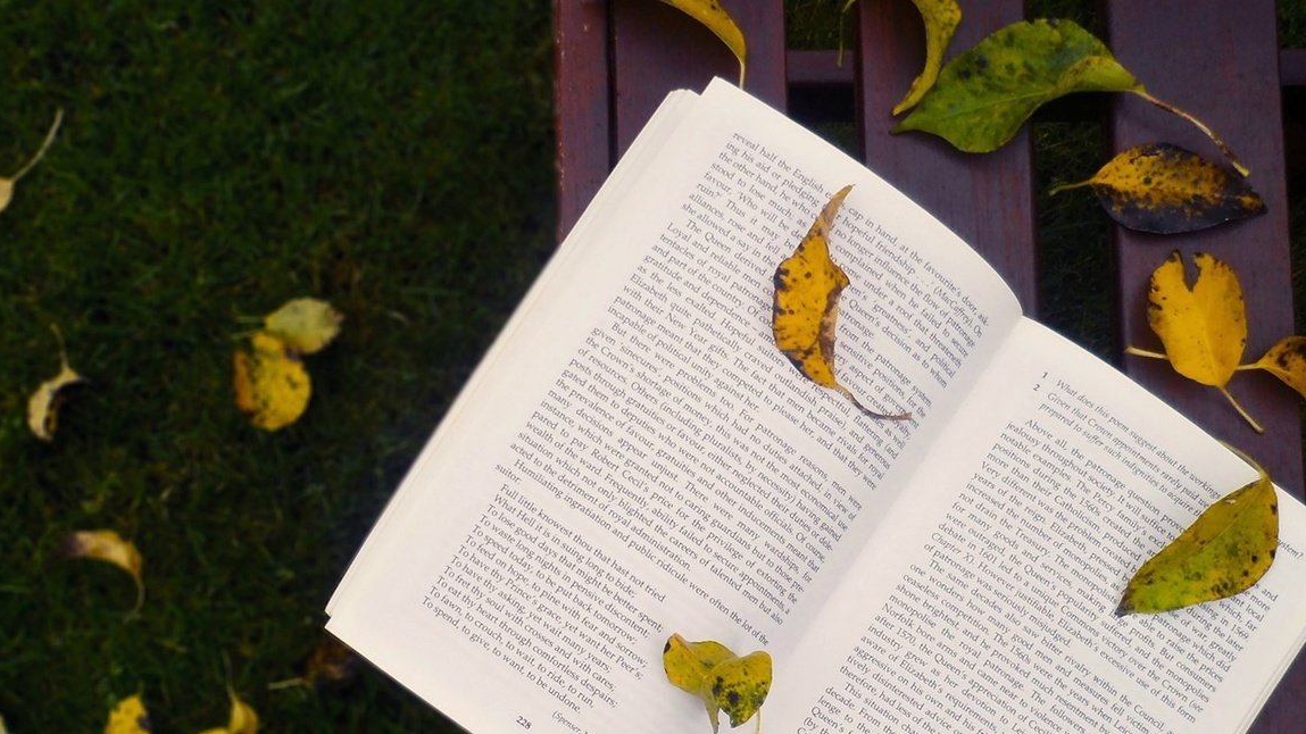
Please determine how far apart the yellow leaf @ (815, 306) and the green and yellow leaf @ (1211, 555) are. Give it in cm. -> approximately 13.4 cm
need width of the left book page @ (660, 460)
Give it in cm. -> approximately 12.0 cm
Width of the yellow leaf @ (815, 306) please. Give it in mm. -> approximately 20 mm
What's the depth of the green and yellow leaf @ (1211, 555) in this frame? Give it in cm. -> approximately 48.3 cm
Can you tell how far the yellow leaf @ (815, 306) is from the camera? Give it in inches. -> approximately 19.2 in
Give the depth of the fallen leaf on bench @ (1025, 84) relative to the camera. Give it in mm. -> approximately 500 mm
